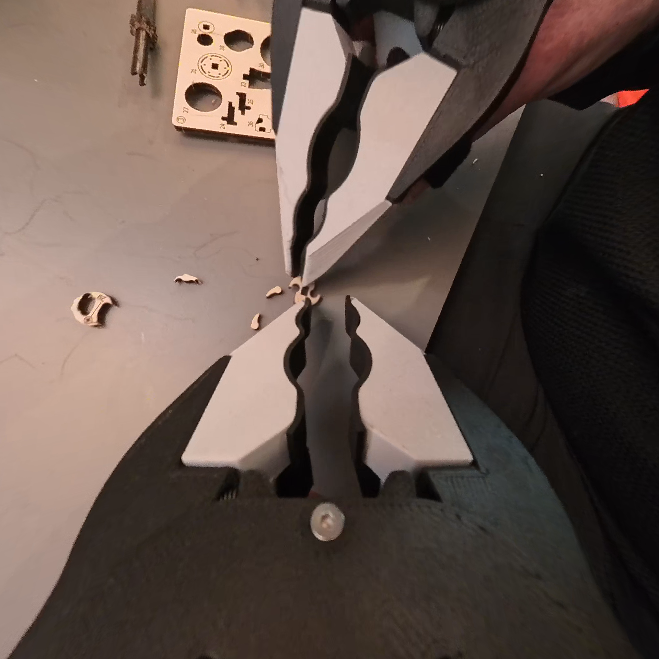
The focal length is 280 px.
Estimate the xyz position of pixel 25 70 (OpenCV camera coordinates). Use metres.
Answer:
(-0.178, -0.152, 0.162)

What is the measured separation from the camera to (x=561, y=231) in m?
0.16

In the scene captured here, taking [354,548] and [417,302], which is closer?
[354,548]

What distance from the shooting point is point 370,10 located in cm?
9.8

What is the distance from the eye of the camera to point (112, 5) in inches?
6.99

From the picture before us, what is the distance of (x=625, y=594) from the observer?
150 mm

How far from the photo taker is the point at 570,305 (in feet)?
0.48

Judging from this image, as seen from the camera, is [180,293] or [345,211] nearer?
[345,211]

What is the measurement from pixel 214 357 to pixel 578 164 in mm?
296

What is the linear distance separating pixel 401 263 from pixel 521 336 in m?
0.09

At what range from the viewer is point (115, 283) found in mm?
148

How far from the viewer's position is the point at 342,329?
0.527 ft

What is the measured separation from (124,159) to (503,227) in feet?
0.79

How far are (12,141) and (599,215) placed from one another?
312mm

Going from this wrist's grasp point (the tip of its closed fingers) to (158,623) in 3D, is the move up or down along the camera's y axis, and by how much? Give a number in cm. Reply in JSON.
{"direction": "down", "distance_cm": 5.7}

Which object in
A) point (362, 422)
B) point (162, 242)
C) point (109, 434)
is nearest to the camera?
point (362, 422)

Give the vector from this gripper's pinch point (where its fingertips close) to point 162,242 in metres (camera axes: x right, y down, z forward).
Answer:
(-0.094, -0.034, 0.003)

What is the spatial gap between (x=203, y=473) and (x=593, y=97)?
0.24 m

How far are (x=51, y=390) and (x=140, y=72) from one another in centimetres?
18.0

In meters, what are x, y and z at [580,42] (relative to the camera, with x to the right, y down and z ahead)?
(0.090, -0.103, 0.099)

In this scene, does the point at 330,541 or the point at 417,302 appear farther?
the point at 417,302

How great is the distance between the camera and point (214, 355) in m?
0.15

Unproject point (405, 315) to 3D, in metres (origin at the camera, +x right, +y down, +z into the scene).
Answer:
(0.046, -0.009, 0.168)

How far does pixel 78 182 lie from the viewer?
0.506 feet

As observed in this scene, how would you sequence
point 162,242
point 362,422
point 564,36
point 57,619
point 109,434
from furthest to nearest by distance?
point 162,242
point 109,434
point 564,36
point 362,422
point 57,619

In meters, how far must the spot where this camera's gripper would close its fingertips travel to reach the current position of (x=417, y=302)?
0.06

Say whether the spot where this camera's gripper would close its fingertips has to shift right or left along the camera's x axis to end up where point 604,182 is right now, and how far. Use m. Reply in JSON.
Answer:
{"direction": "right", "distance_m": 0.136}
